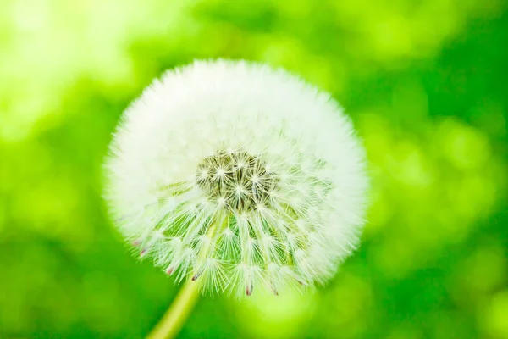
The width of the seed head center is 1.3 cm.
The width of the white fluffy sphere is 4.4 cm.
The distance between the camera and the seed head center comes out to 13.6 cm.
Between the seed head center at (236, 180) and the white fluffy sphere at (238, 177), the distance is 0.1 cm.
